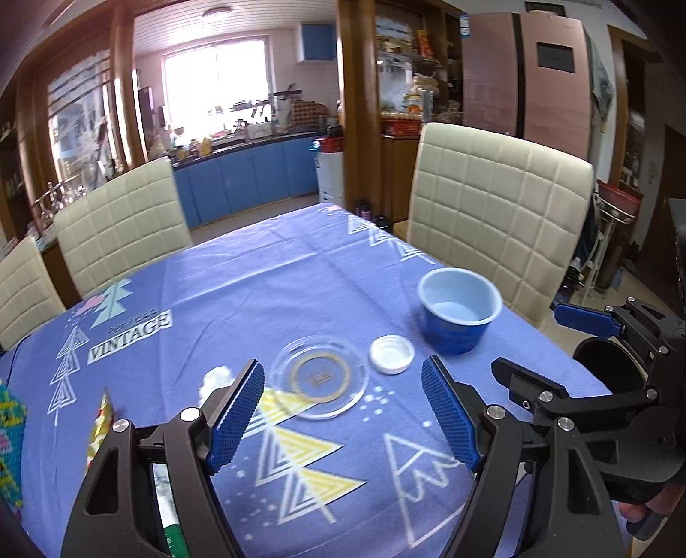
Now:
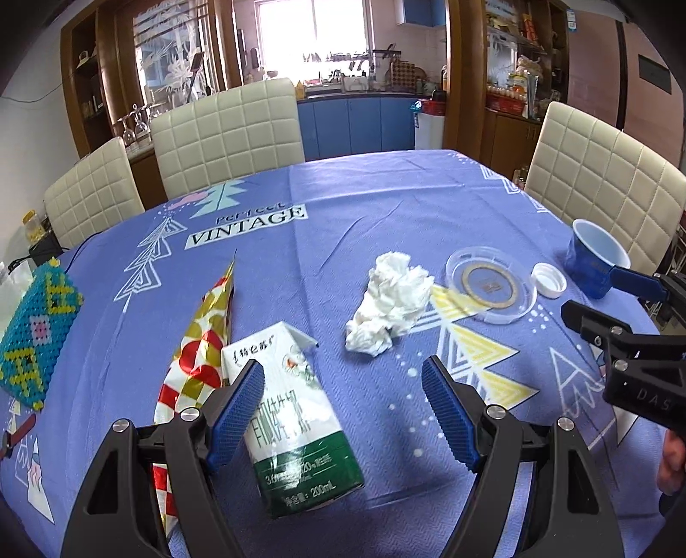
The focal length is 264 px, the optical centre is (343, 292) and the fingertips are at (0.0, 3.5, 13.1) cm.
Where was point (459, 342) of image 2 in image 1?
[281, 444]
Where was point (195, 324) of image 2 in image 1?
[91, 447]
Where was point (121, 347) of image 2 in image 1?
[60, 456]
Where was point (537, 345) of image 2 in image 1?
[368, 434]
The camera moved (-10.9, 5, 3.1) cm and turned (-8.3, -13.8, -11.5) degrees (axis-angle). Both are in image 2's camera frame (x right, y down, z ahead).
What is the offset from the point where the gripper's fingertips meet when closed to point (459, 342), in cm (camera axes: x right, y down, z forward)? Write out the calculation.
In image 1: (281, 444)
Lens distortion: too large to triangulate
Depth by eye ≈ 17.7 cm
Right of the camera ≈ 8.5 cm
Down from the camera ≈ 3.7 cm
From the fingertips = (right, down, depth) - fingertips = (8.5, 3.7, 17.7) - (0.0, 3.5, 13.1) = (8.5, 0.2, 4.6) cm
If I closed now, would that point be between the fingertips? no
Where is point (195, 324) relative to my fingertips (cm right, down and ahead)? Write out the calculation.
In image 1: (91, 447)
Lens distortion: too large to triangulate
Depth by eye ≈ 15.3 cm
Right of the camera ≈ -9.7 cm
Down from the camera ≈ 2.1 cm
From the fingertips = (right, down, depth) - fingertips = (-9.7, 2.1, 15.3) - (0.0, 3.5, 13.1) = (-9.7, -1.4, 2.2) cm
If I closed now, would that point be between the fingertips? no
